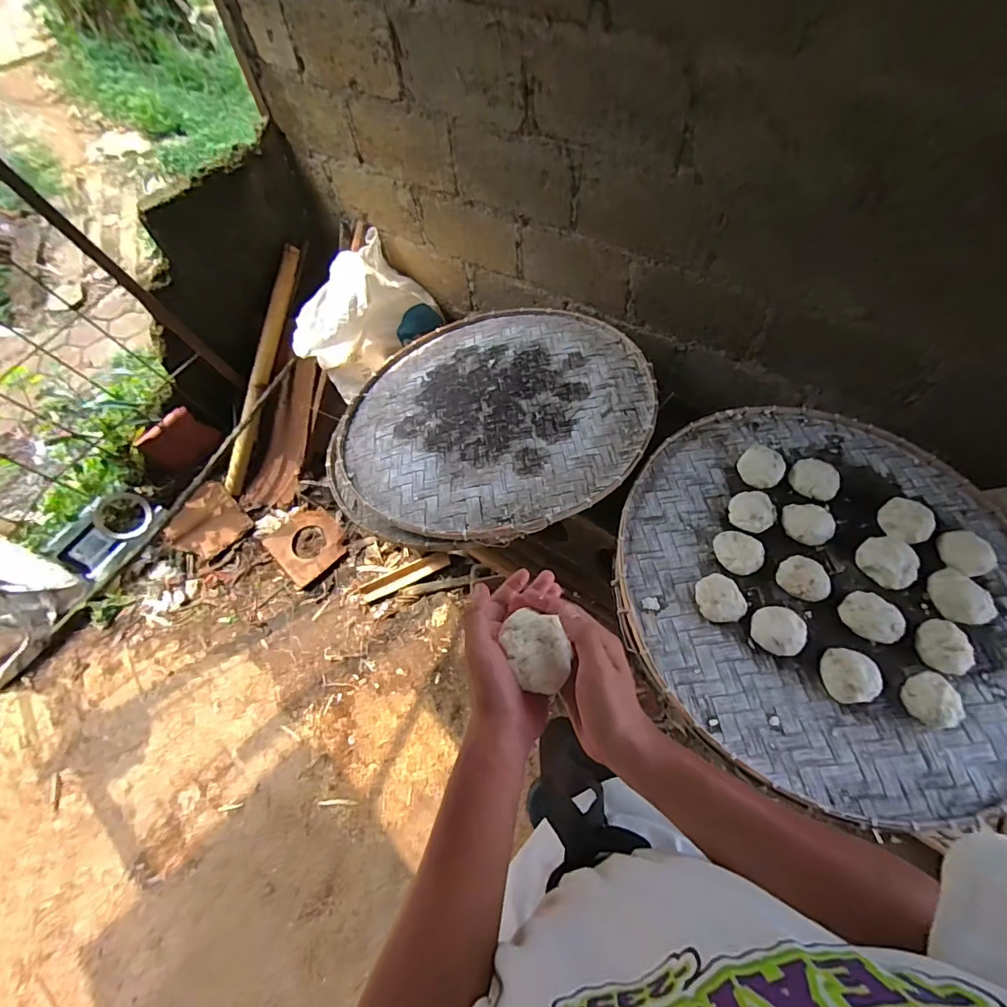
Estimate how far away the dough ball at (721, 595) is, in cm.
78.7
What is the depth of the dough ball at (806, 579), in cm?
79.4
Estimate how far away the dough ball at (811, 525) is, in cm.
84.7
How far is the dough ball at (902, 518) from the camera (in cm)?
84.8
